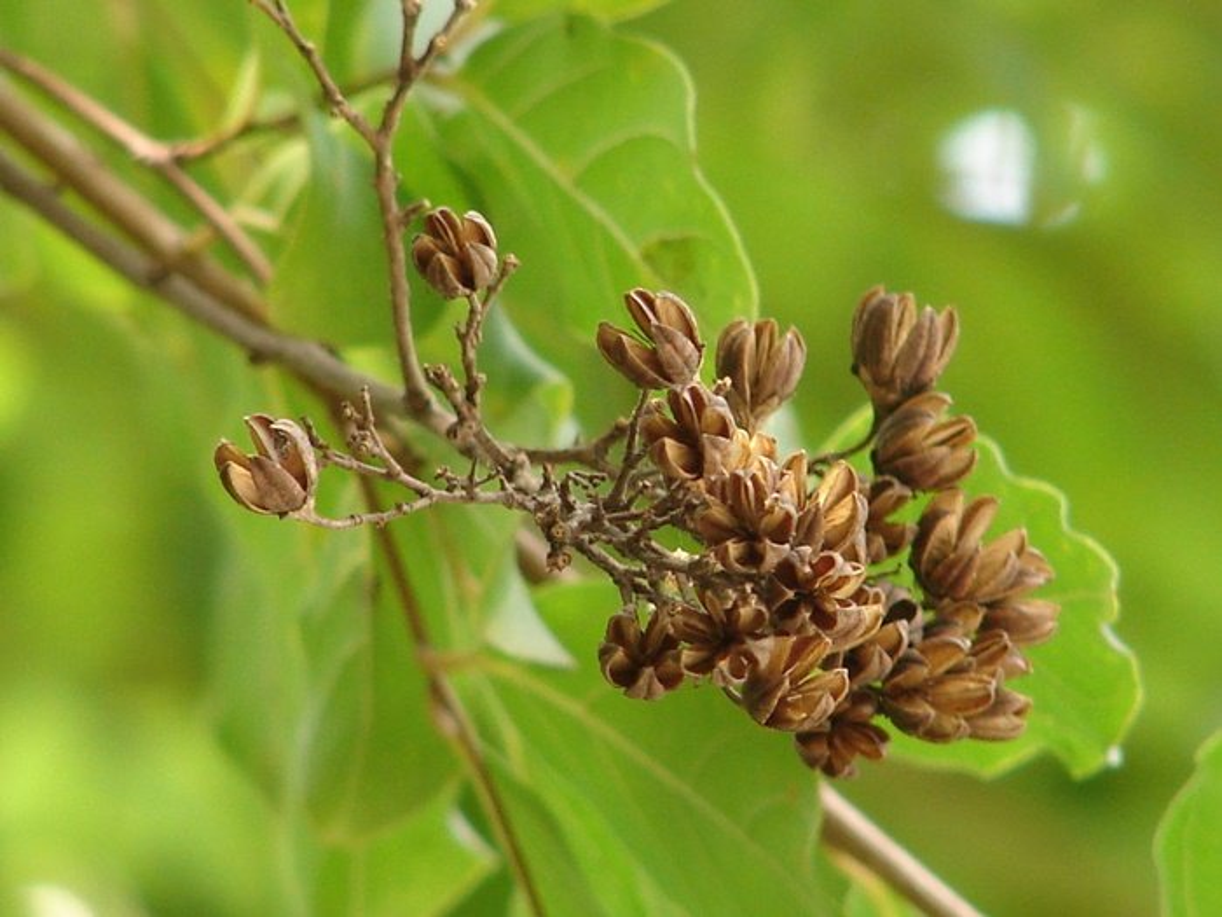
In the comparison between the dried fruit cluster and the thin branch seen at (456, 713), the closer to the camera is the dried fruit cluster.
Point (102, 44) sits 444 mm from the camera.
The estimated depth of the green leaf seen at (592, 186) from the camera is 321 mm.
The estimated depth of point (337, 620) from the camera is 348 mm.
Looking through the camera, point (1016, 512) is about 314 mm away.
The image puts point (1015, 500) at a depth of 314 mm.
